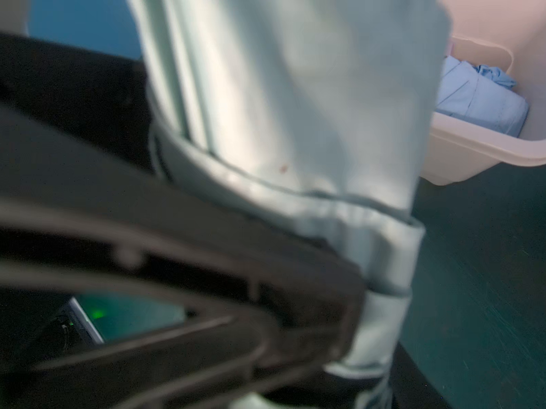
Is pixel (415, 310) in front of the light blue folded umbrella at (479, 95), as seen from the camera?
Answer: nope
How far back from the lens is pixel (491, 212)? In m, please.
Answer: Roughly 0.256m from the viewpoint.
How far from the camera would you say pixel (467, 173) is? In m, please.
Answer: Somewhere near 0.222m.
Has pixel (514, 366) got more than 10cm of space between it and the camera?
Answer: yep
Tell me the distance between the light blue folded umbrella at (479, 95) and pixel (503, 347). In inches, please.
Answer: Somewhere around 9.5in.
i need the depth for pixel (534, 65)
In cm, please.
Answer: It's roughly 19.7cm from the lens.
